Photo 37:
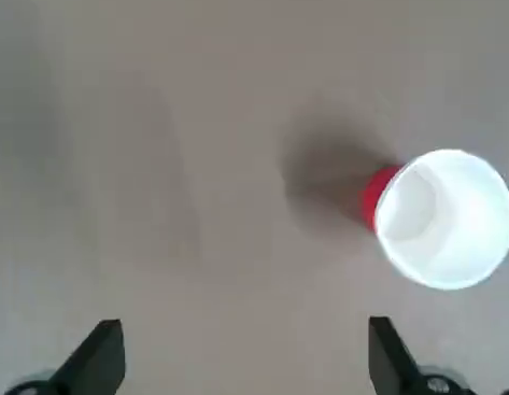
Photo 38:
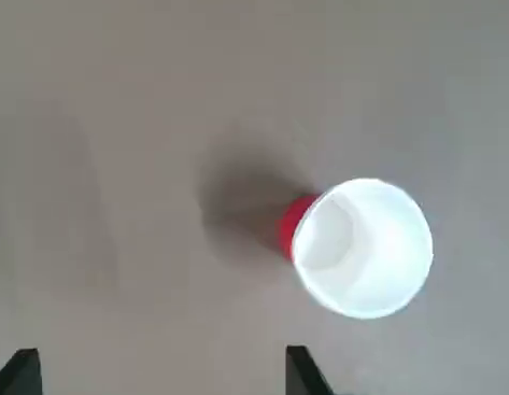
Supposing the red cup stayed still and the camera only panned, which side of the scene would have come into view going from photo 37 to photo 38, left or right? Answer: right
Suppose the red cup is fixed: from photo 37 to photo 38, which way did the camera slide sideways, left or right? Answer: right
